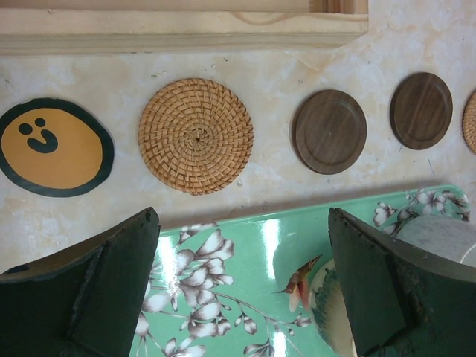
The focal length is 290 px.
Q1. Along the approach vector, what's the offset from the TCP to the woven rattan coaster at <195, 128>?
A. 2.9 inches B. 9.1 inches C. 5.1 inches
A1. C

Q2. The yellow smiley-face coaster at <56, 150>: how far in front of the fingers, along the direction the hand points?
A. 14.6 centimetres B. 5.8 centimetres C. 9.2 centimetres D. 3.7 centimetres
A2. C

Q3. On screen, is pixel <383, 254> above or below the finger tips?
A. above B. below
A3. B

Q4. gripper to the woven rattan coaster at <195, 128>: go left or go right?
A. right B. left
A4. B

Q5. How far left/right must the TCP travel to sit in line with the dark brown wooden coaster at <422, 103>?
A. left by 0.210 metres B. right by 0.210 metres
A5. B

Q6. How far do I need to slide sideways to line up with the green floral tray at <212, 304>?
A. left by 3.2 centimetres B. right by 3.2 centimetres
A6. A

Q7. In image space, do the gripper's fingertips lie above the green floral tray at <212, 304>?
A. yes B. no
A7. A

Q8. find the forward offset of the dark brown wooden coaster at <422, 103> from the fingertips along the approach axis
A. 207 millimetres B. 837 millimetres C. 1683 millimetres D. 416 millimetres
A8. A

